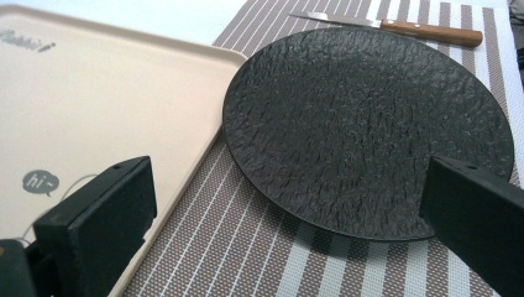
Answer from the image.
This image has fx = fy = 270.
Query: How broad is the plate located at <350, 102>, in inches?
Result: approximately 8.0 inches
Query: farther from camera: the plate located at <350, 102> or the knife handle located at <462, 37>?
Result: the knife handle
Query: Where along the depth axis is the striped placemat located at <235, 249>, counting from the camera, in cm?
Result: approximately 17.3 centimeters
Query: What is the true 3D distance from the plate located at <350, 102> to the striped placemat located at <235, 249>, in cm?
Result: approximately 15.0 centimeters
